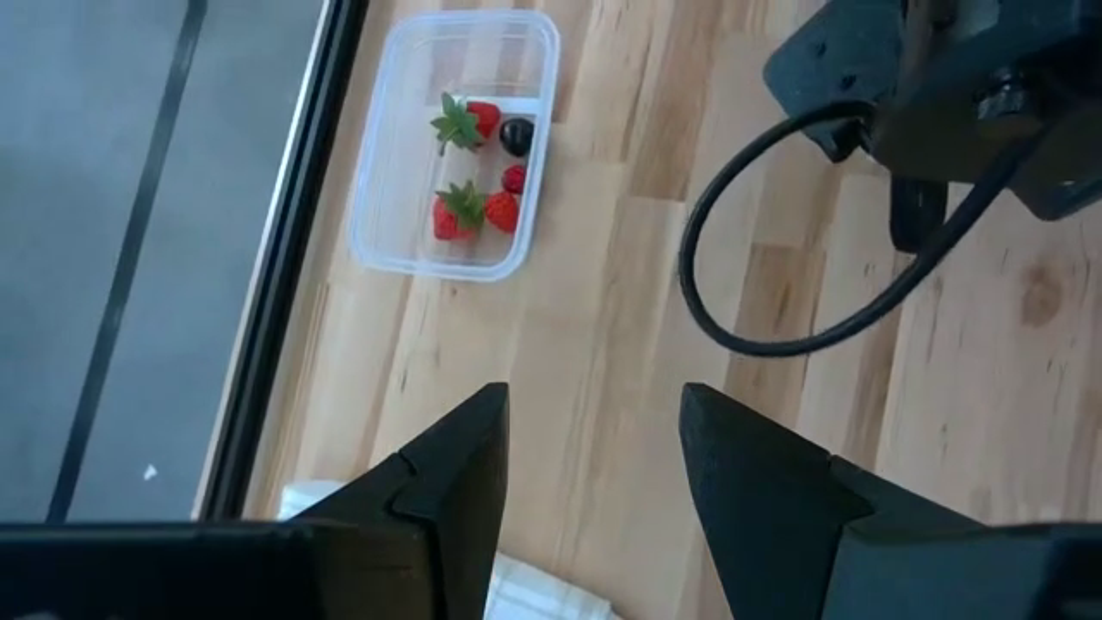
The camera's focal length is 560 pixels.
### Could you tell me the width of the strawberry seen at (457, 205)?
Approx. 34 mm

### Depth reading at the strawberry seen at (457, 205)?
Approx. 388 mm

